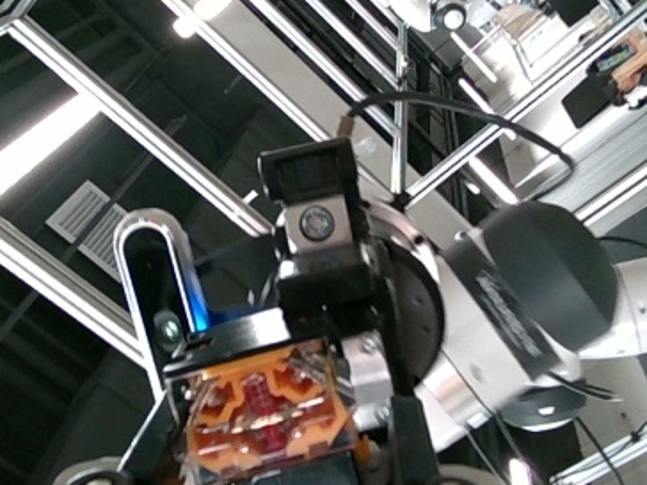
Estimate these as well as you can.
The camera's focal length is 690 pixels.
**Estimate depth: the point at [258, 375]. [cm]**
14.0

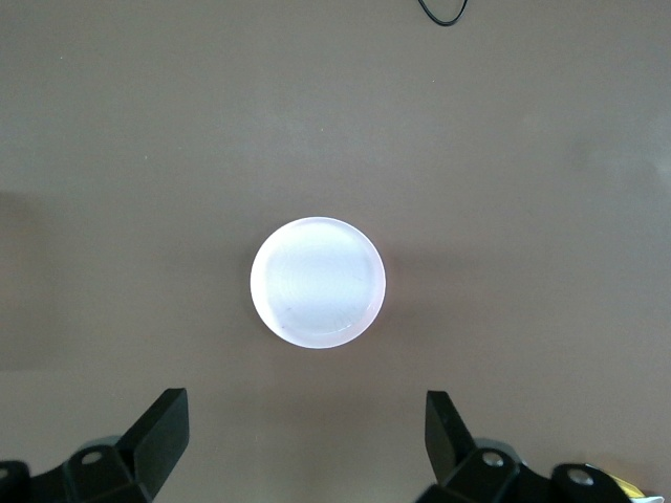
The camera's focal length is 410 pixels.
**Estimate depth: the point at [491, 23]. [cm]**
52.4

